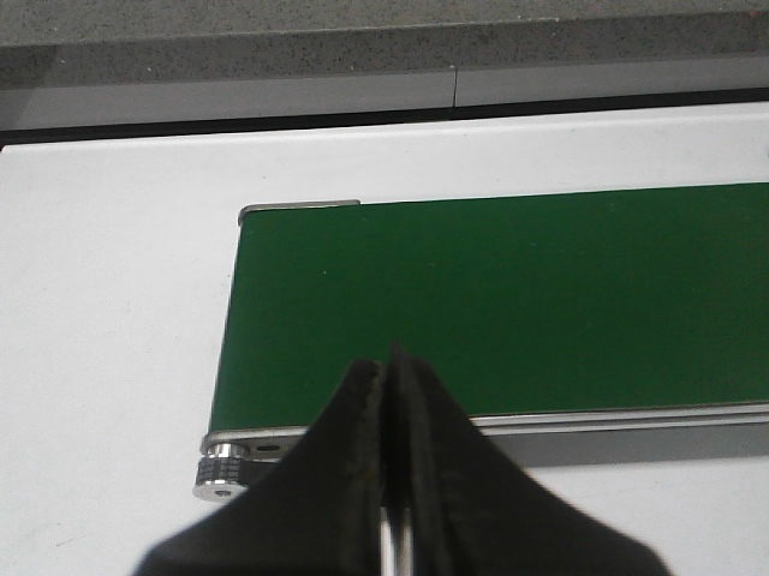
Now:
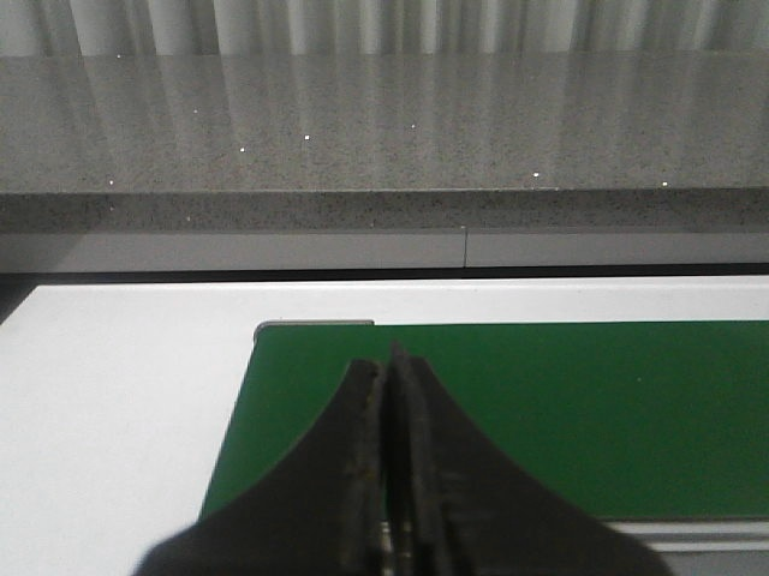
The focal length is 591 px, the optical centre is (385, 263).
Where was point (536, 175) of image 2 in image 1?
[535, 1]
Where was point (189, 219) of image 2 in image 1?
[149, 69]
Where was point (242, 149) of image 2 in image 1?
out of view
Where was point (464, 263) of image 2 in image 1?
[453, 103]
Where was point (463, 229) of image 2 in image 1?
[452, 69]
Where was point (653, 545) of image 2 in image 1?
[620, 423]
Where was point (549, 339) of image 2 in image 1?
[539, 213]
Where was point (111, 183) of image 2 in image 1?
[55, 29]
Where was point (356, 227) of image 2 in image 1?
[335, 71]
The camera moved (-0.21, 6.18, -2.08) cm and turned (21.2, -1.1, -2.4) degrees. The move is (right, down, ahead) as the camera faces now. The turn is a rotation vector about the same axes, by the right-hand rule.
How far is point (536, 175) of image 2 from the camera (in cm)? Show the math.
Match in image 1: (535, 1)
Lens distortion: small
With the camera's turn undone = (535, 1) rotated by (-21.2, 1.1, 2.4) degrees = (540, 240)
Disparity in y = 240 - 175 = 65 px
Pixels from centre = 240 - 263 = -23 px
Depth = (focal length · move down - pixels from centre · move ahead) / disparity = (591 · 6.18 - (-23) · (-2.08)) / 65 = (3652.38 - 47.84) / 65 = 3604.54 / 65 = 55.5 cm
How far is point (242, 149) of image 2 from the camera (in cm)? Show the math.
Match in image 1: out of view, so can't triangulate
Estimated depth ≈ 62.0 cm
